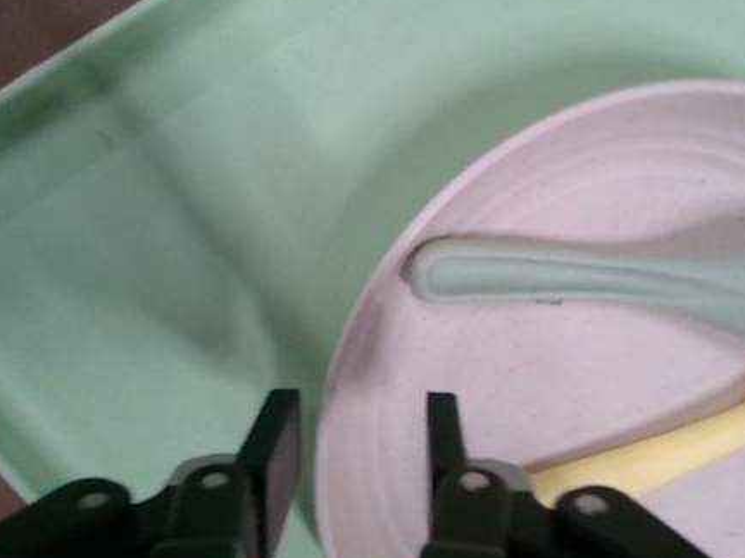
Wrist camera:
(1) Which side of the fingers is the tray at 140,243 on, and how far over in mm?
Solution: Roughly 57 mm left for the tray at 140,243.
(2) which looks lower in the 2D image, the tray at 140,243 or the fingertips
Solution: In the 2D image, the fingertips appear lower than the tray at 140,243.
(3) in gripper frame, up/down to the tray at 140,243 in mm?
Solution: Go 51 mm up.
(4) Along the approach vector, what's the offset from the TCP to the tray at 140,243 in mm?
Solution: 10 mm in the pointing direction.
